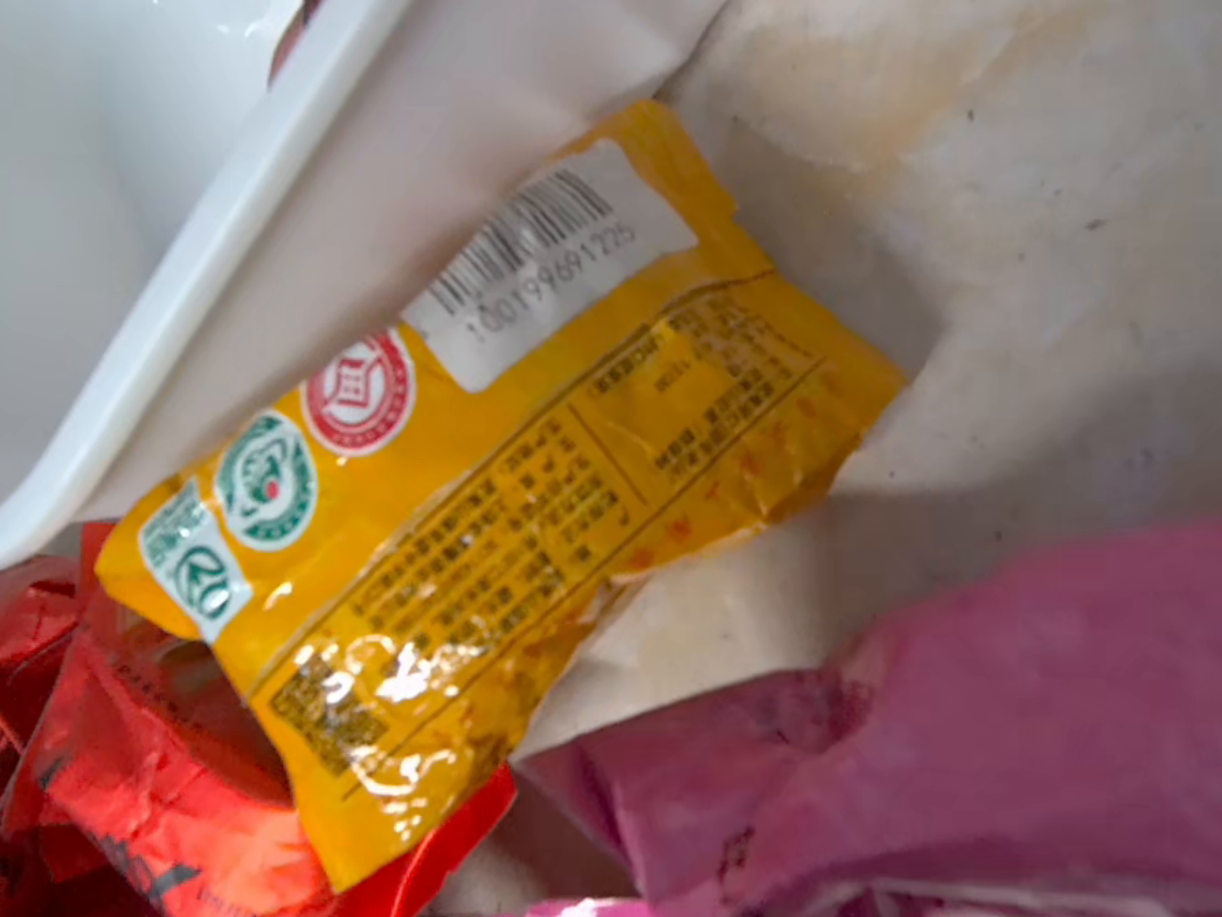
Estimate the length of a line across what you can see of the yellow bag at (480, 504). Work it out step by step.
Real size ≈ 8.3 cm
Edges: (247, 698), (770, 263)
Size in pixels = √((770 − 247)² + (698 − 263)²) = 680 px
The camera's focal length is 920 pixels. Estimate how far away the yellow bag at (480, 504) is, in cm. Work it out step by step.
Distance from the camera = focal length × real size / size in pixels = 920 × 8.3 / 680 = 11.2 cm
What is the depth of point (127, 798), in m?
0.134
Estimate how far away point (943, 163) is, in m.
0.133
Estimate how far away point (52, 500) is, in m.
0.111
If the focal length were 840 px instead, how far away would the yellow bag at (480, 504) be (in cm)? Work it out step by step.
Distance from the camera = focal length × real size / size in pixels = 840 × 8.3 / 680 = 10.3 cm
